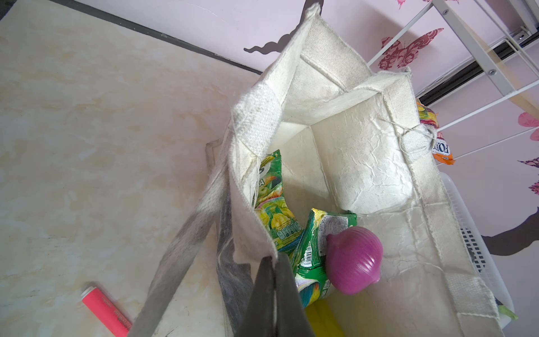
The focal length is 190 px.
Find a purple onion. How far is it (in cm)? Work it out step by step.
Location: (354, 254)
Opposite edges: (326, 259), (380, 261)
Size in the image = √((380 − 326)² + (261 − 259)²) = 54 px
Actual size ≈ 5.7 cm
Depth = focal length × actual size / size in the image = 190 × 5.7 / 54 = 20.1 cm
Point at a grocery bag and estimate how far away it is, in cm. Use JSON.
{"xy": [335, 114], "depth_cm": 28.1}
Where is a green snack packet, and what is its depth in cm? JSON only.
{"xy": [324, 222], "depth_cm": 23.2}
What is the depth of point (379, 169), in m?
0.26
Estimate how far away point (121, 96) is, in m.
0.34
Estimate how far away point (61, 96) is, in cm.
30.0
